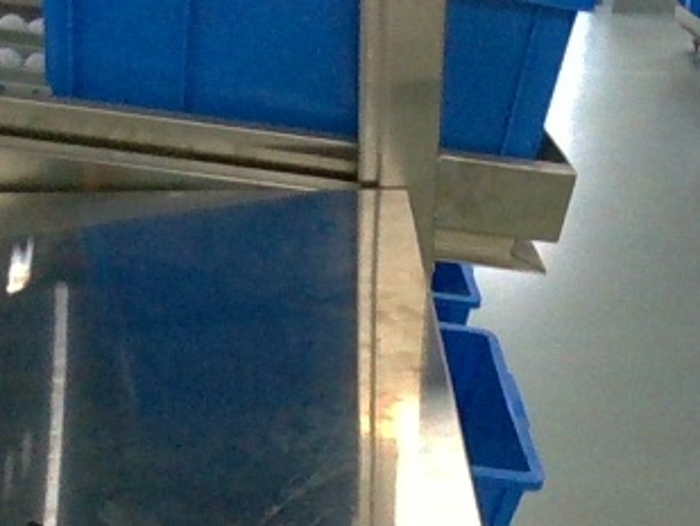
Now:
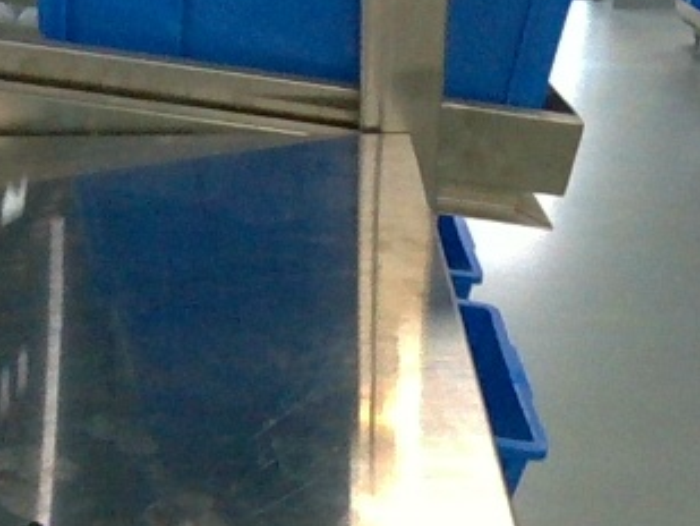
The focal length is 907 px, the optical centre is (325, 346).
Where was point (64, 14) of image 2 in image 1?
[71, 69]
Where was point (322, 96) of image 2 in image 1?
[322, 149]
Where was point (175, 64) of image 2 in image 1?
[179, 120]
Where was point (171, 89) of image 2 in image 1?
[175, 144]
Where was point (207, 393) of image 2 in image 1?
[213, 477]
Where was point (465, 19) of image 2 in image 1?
[460, 74]
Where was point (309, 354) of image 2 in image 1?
[309, 435]
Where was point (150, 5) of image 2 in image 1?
[154, 61]
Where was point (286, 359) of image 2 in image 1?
[288, 439]
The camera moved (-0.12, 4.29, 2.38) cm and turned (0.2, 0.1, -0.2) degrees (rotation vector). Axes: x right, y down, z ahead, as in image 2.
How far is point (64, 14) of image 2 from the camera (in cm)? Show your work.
In image 1: (71, 69)
Lens distortion: small
Without the rotation = (71, 69) rotated by (-0.2, -0.1, 0.2) degrees = (71, 71)
Disparity in y = 71 - 14 = 57 px
Pixels from centre = 71 - 346 = -275 px
Depth = (focal length * move down - pixels from centre * move ahead) / disparity = (907 * 4.29 - (-275) * 2.38) / 57 = (3891.03 - (-654.5)) / 57 = 4545.53 / 57 = 79.7 cm
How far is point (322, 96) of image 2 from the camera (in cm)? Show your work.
In image 1: (322, 149)
Lens distortion: small
Without the rotation = (322, 149) rotated by (-0.2, -0.1, 0.2) degrees = (321, 152)
Disparity in y = 152 - 96 = 56 px
Pixels from centre = 152 - 346 = -194 px
Depth = (focal length * move down - pixels from centre * move ahead) / disparity = (907 * 4.29 - (-194) * 2.38) / 56 = (3891.03 - (-461.72)) / 56 = 4352.75 / 56 = 77.7 cm
